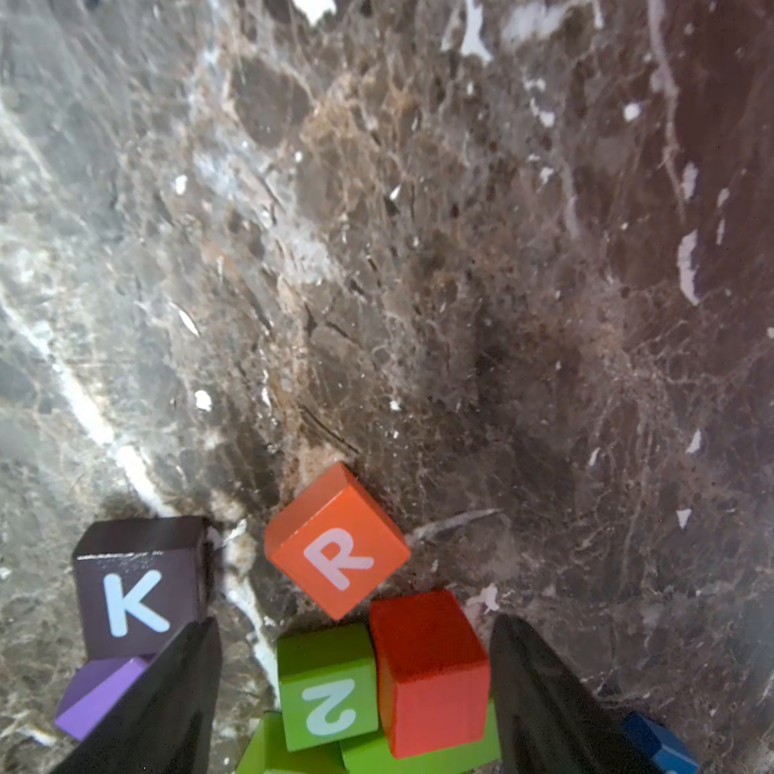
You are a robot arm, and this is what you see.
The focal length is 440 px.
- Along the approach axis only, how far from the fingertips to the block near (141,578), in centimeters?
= 1.5
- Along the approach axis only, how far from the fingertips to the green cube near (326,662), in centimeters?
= 2.1
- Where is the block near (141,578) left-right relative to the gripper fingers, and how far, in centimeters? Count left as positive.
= +5.2
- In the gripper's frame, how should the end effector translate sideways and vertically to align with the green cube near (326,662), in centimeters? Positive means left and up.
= (+0.8, -3.7)
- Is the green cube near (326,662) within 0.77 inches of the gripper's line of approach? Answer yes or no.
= No.
